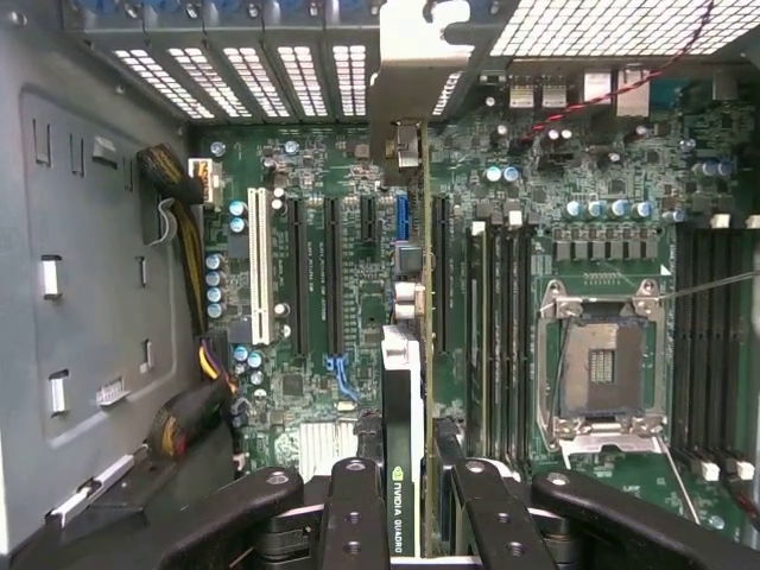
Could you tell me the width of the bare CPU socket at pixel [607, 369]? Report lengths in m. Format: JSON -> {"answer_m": 0.079}
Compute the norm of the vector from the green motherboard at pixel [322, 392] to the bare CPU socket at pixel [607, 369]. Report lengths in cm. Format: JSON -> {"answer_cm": 17.0}
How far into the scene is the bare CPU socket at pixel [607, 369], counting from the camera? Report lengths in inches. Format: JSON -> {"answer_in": 10.9}
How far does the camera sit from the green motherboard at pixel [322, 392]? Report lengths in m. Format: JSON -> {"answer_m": 0.274}
